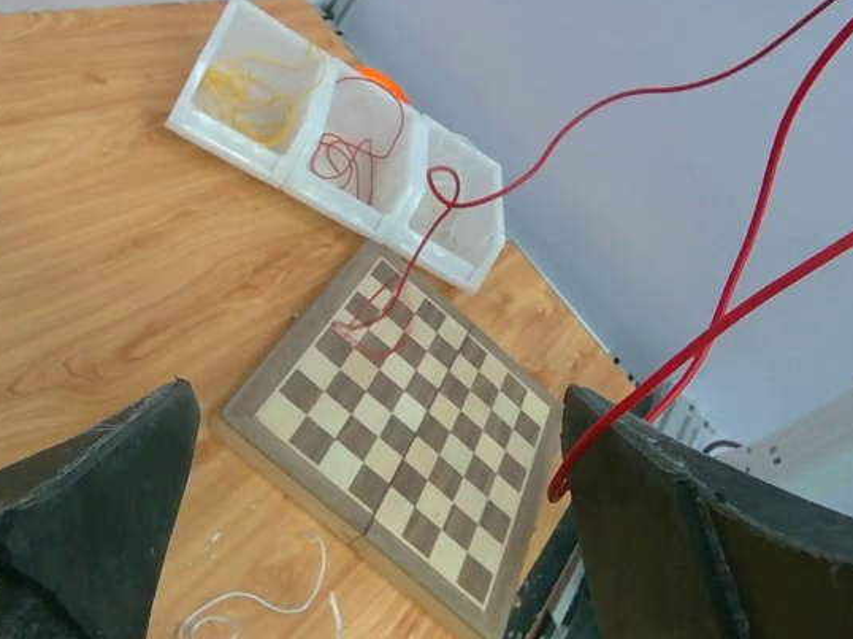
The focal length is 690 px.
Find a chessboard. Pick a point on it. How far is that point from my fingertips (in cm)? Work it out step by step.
Where the fingertips would meet: pixel (375, 396), depth: about 14.9 cm
Chessboard: pixel (390, 419), depth: about 59.9 cm
Forward = object depth - fingertip depth = 59.9 - 14.9 = 45.0 cm
Right of the fingertips: about 0.9 cm
Down from the fingertips: about 7.3 cm
Straight-line distance = sqrt(forward^2 + right^2 + down^2) = sqrt(45.0^2 + 0.9^2 + 7.3^2) = 45.6 cm
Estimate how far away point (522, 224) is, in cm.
99.3
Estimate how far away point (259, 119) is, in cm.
74.8
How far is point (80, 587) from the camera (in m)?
0.092
